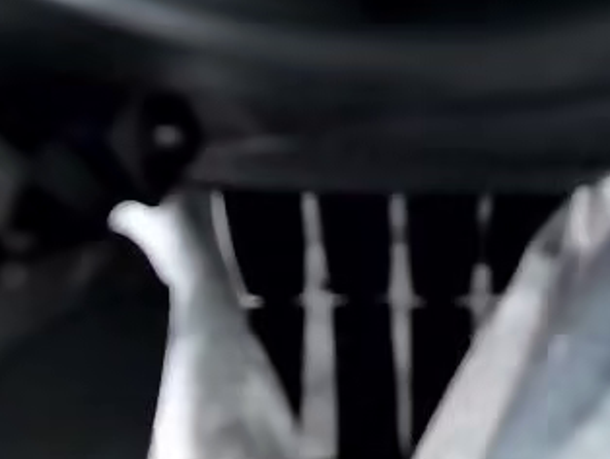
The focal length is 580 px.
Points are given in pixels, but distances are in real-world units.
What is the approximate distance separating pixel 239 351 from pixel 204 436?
0.055ft

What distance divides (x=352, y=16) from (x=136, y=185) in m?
0.030

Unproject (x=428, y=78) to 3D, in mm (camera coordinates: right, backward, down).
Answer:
(12, -57, -14)

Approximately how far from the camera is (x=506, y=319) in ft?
0.308

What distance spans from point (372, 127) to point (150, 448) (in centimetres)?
5.3

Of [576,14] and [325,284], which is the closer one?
[576,14]

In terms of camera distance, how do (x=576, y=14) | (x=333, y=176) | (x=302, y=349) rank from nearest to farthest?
1. (x=576, y=14)
2. (x=333, y=176)
3. (x=302, y=349)

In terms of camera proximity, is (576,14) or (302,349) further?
(302,349)

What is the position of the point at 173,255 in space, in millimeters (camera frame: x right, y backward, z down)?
(-22, -107, 5)

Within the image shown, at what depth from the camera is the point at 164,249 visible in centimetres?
10.5

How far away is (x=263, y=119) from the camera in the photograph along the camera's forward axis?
66 millimetres

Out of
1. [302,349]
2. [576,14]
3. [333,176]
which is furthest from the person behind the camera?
[302,349]

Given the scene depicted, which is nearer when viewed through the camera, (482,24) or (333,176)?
(482,24)

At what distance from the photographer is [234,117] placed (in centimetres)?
6.7

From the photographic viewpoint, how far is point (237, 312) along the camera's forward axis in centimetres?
11.4

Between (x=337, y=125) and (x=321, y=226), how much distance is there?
0.207 feet

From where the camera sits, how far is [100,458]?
7.5 centimetres

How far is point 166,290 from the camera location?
0.078m

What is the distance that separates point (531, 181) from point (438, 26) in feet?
0.099

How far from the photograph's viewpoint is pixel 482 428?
0.290 ft

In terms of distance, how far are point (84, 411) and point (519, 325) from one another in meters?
0.064

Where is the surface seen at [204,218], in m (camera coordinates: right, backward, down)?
(-0.017, -0.110, -0.001)

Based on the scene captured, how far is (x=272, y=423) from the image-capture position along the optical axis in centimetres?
11.3
